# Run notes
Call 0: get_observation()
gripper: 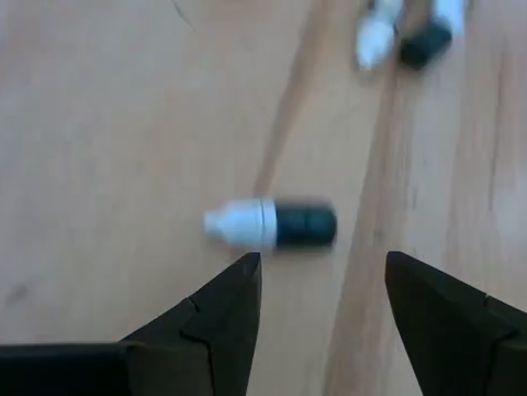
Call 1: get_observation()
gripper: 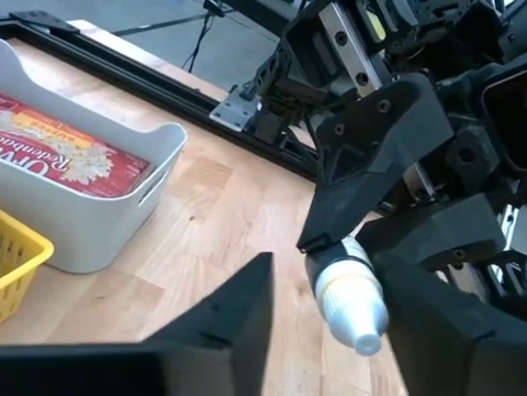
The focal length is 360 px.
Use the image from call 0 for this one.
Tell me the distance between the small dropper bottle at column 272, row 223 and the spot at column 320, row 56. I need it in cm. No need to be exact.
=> 9 cm
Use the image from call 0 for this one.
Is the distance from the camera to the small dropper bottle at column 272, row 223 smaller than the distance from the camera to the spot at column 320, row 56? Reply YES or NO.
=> YES
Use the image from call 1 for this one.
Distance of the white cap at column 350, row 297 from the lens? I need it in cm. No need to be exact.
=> 8 cm
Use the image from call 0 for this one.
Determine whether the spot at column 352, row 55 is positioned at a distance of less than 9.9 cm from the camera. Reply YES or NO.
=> NO
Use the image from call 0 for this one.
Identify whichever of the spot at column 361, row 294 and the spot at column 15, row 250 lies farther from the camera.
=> The spot at column 361, row 294
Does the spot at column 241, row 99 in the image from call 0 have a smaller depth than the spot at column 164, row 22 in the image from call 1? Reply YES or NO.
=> YES
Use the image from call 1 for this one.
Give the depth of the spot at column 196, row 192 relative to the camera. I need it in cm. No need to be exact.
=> 40 cm
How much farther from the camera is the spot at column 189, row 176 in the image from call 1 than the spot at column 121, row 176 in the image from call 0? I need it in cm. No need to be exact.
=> 28 cm
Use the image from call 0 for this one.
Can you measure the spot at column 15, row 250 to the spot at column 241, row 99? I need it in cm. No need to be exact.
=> 10 cm
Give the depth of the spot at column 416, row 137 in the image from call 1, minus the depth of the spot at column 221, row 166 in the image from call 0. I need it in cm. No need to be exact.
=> -2 cm
